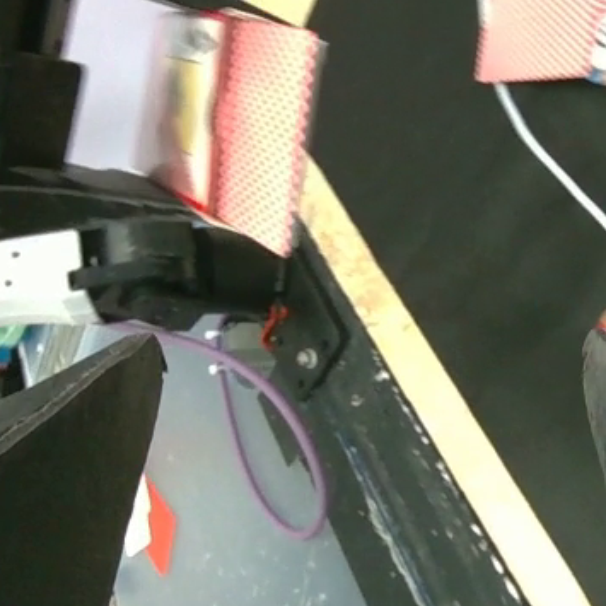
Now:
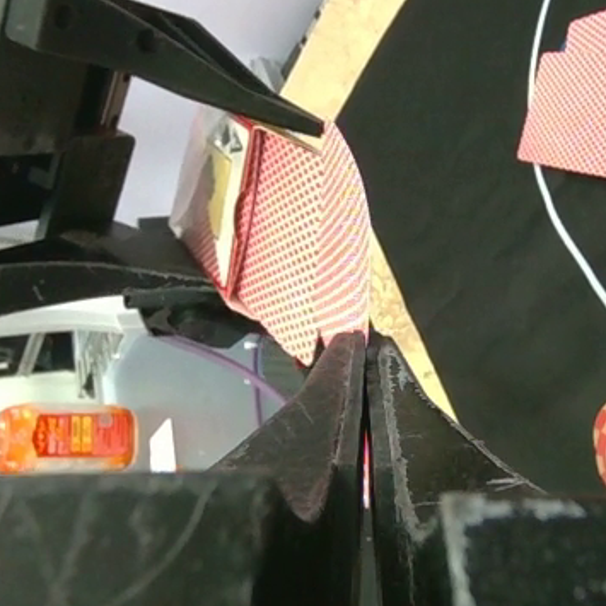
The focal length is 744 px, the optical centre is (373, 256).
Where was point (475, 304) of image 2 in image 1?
[450, 242]
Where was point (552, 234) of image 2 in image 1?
[524, 152]
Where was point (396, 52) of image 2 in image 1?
out of view
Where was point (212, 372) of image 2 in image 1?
[172, 371]
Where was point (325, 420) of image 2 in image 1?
on the gripper
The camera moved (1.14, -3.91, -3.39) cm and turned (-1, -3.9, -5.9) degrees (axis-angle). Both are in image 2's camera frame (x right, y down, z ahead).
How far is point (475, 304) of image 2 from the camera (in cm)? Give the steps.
In image 1: (450, 242)
Lens distortion: small
With the camera's turn undone = (450, 242) rotated by (1, 3.9, 5.9) degrees = (503, 240)
Parallax in y = 240 − 304 = -64 px
Pixels from centre = 240 − 256 = -16 px
Depth = (focal length × move down − pixels from centre × move ahead) ÷ parallax = (744 × (-3.91) − (-16) × (-3.39)) ÷ (-64) = (-2909.04 − 54.24) ÷ (-64) = -2963.28 ÷ (-64) = 46.3 cm
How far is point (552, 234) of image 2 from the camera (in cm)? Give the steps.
In image 1: (524, 152)
Lens distortion: small
With the camera's turn undone = (524, 152) rotated by (1, 3.9, 5.9) degrees = (589, 156)
Parallax in y = 156 − 234 = -78 px
Pixels from centre = 156 − 256 = -100 px
Depth = (focal length × move down − pixels from centre × move ahead) ÷ parallax = (744 × (-3.91) − (-100) × (-3.39)) ÷ (-78) = (-2909.04 − 339) ÷ (-78) = -3248.04 ÷ (-78) = 41.6 cm
